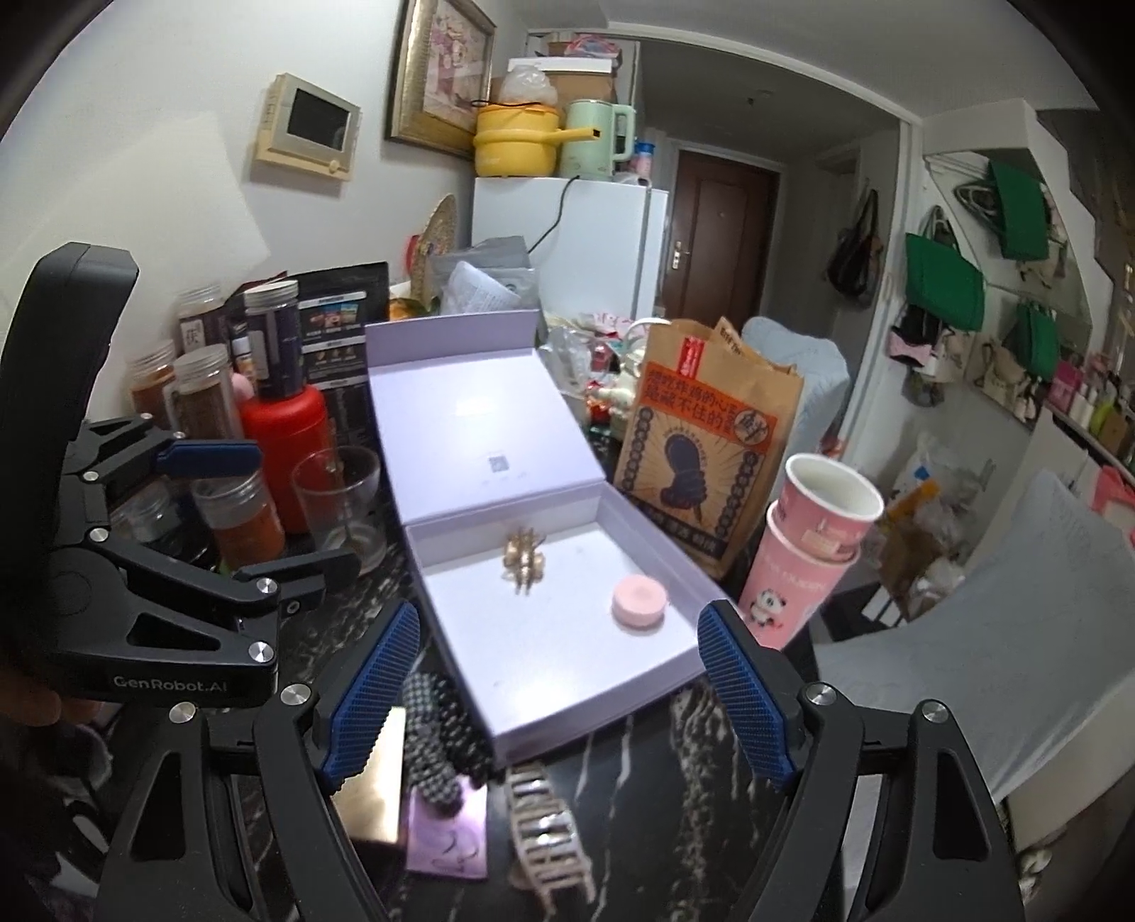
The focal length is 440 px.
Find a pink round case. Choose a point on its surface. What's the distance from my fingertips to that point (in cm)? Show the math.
Where the fingertips would meet: pixel (562, 604), depth: about 12.9 cm
Pink round case: pixel (638, 601), depth: about 38.1 cm
Forward = object depth - fingertip depth = 38.1 - 12.9 = 25.2 cm
Right of the fingertips: about 7.0 cm
Down from the fingertips: about 7.0 cm
Straight-line distance = sqrt(forward^2 + right^2 + down^2) = sqrt(25.2^2 + 7.0^2 + 7.0^2) = 27.1 cm
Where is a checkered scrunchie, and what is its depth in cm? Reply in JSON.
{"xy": [443, 738], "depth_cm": 24.8}
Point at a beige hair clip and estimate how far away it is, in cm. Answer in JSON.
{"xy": [550, 830], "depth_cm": 18.5}
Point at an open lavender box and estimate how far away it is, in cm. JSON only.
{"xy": [567, 717], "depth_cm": 26.2}
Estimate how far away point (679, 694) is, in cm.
32.6
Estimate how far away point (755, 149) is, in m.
2.514
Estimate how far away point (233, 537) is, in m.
0.336
